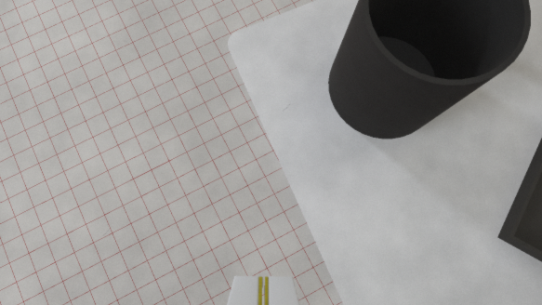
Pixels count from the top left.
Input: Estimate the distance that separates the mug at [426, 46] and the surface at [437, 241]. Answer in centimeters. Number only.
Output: 14.1
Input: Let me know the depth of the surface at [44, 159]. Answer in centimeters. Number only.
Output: 27.4
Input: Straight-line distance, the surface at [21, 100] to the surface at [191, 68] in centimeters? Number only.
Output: 13.1
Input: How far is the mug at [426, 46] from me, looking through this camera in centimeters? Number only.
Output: 28.2
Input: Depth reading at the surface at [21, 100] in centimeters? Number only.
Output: 28.4
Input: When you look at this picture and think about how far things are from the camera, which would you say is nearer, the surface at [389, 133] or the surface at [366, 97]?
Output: surface at [366, 97]
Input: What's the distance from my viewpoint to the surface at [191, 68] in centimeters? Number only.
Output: 29.2
